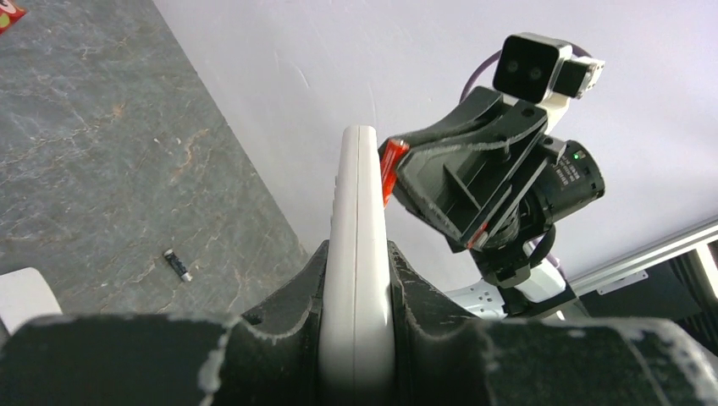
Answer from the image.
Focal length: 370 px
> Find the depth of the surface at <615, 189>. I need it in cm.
Along the camera's viewing axis, the surface at <615, 189> is 72.6 centimetres out.
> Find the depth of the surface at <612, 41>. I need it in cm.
Along the camera's viewing axis, the surface at <612, 41> is 66.6 centimetres out.
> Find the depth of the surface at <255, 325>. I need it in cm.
Along the camera's viewing axis, the surface at <255, 325> is 6.8 centimetres out.
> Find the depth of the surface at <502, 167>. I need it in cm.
Along the camera's viewing axis, the surface at <502, 167> is 23.6 centimetres out.
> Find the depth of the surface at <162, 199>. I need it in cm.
Along the camera's viewing axis, the surface at <162, 199> is 45.1 centimetres out.
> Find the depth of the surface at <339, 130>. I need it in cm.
Along the camera's viewing axis, the surface at <339, 130> is 76.2 centimetres out.
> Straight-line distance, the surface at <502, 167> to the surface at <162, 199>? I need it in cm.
Straight-line distance, the surface at <502, 167> to the surface at <162, 199>: 40.3 centimetres.
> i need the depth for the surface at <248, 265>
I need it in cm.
The surface at <248, 265> is at a depth of 54.9 centimetres.
